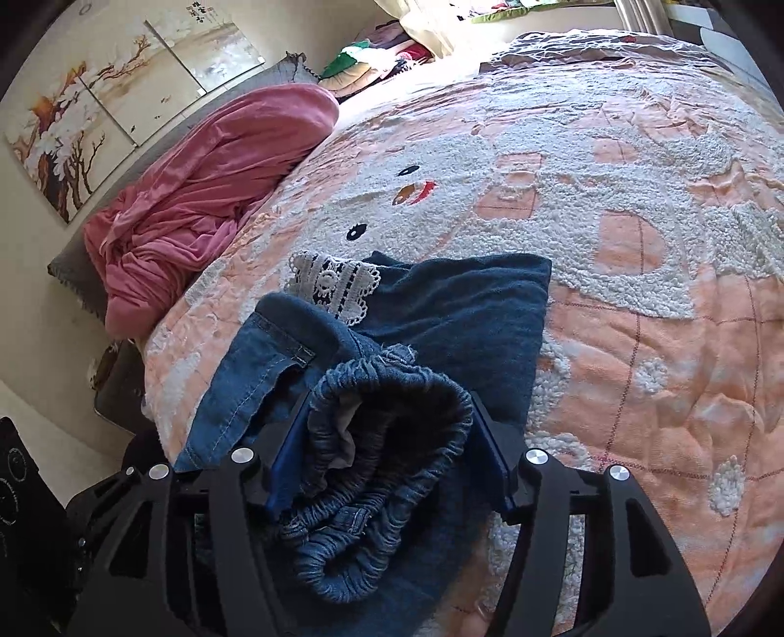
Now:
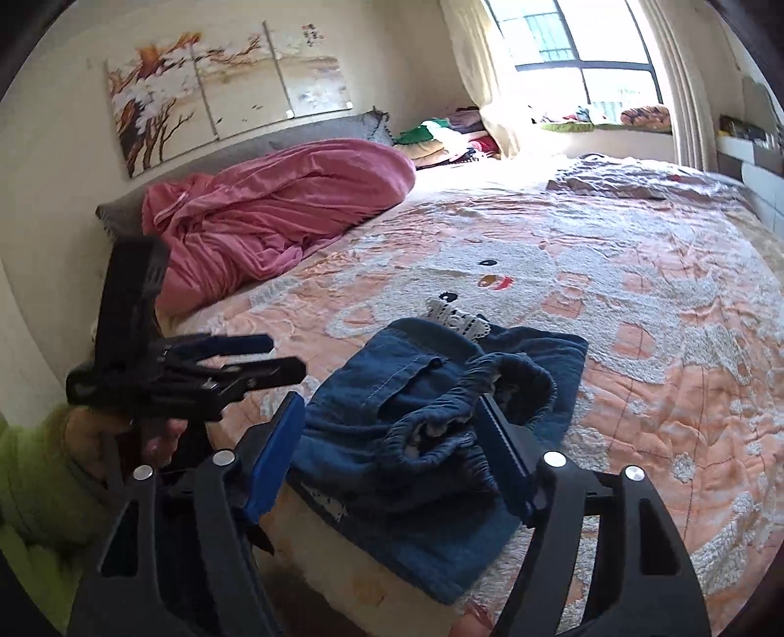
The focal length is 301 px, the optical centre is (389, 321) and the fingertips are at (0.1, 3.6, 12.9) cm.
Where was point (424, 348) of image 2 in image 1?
[289, 341]
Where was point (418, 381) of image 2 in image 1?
[271, 411]
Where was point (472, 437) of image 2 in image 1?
[309, 517]
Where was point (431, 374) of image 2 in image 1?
[288, 395]
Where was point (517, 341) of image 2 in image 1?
[425, 287]
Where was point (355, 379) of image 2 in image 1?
[211, 413]
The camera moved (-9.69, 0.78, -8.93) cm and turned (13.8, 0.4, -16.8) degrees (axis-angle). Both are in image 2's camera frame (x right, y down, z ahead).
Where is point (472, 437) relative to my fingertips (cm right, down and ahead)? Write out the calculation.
Same point in image 1: (309, 517)
Lens distortion: too large to triangulate
Depth by eye ≈ 15.2 cm
Right of the camera ≈ 4.5 cm
Down from the camera ≈ 6.3 cm
From the fingertips = (right, down, depth) - fingertips = (4.5, 6.3, 15.2) - (0.1, 3.6, 12.9) = (4.4, 2.7, 2.3) cm
If I closed now, would that point be between the fingertips? no
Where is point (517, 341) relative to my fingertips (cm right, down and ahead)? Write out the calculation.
Same point in image 1: (425, 287)
Lens distortion: too large to triangulate
Depth by eye ≈ 25.1 cm
Right of the camera ≈ 11.4 cm
Down from the camera ≈ 1.7 cm
From the fingertips = (right, down, depth) - fingertips = (11.4, 1.7, 25.1) - (0.1, 3.6, 12.9) = (11.3, -1.9, 12.2) cm
If I closed now, would that point be between the fingertips? no
